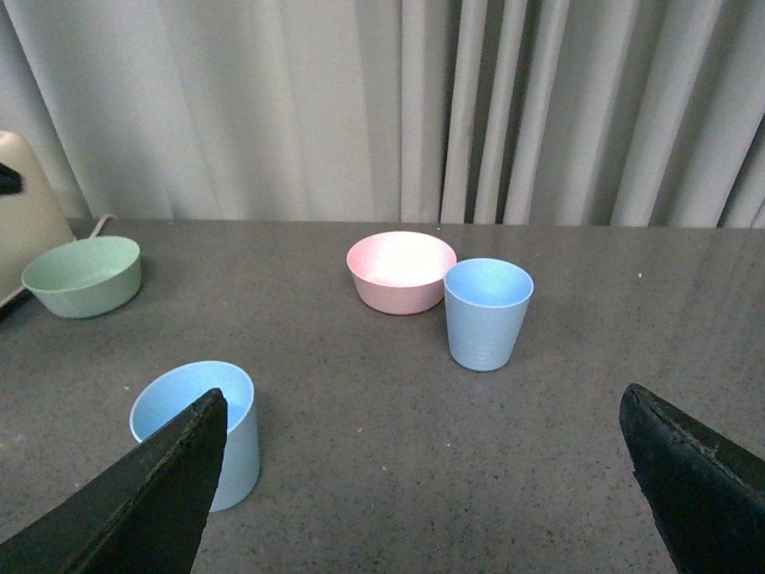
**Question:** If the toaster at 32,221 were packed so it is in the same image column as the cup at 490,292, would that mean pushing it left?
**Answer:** no

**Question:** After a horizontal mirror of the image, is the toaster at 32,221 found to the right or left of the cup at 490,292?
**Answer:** right

